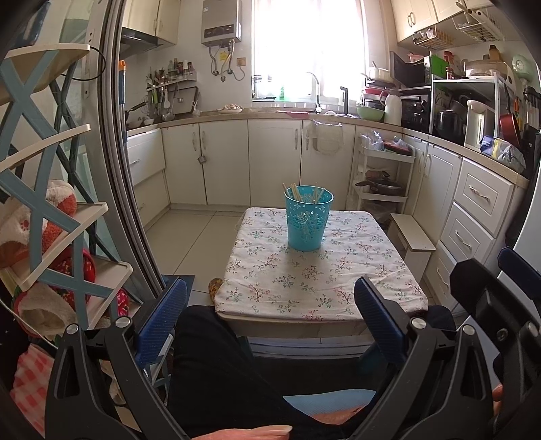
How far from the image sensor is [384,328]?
70 millimetres

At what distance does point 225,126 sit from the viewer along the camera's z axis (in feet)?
4.376

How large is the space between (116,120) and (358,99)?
1954mm

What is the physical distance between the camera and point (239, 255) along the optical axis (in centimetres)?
57.1

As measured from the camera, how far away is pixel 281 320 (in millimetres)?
386

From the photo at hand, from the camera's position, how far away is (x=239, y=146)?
1.397 metres

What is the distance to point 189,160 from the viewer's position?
58.37 inches

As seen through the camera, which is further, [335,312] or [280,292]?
[280,292]

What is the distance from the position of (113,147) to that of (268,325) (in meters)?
0.536

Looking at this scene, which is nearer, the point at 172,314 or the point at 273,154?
the point at 172,314

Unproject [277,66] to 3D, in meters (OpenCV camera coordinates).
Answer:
(0.079, -1.414, 1.542)

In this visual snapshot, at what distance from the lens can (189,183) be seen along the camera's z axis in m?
1.586

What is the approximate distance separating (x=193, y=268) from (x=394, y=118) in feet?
5.541

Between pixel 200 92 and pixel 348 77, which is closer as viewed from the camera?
pixel 348 77

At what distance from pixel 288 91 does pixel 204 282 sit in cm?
172.0

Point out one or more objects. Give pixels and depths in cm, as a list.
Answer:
- turquoise perforated cup [308, 219]: 52.7 cm
- floral cloth [317, 277]: 49.5 cm

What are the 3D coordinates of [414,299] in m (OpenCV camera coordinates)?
(0.351, 0.191, 0.385)

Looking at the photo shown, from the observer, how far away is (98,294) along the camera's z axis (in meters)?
0.282
